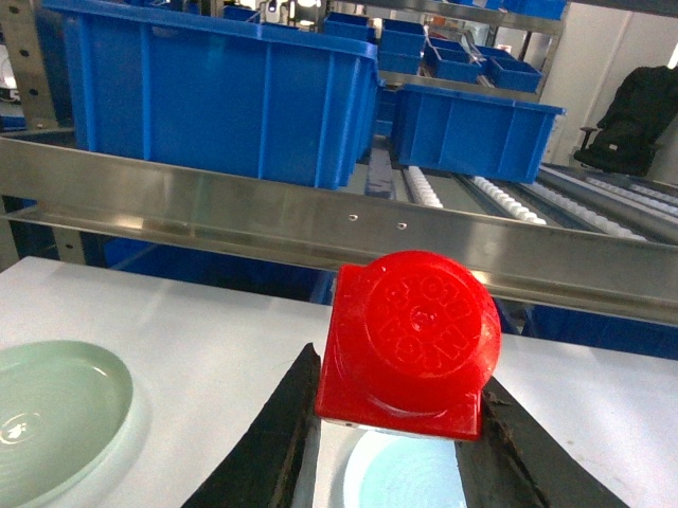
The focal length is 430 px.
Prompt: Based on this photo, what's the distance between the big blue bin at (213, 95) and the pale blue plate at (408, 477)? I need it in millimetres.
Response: 435mm

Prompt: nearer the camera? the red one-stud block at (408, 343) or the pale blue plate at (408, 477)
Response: the red one-stud block

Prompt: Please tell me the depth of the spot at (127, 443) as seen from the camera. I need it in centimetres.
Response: It's about 37.3cm away.

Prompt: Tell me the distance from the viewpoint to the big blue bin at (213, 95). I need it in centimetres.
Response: About 45.8cm from the camera.

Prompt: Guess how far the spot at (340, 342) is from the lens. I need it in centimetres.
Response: It's roughly 7.7cm from the lens.

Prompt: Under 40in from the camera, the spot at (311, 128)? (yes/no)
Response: Yes

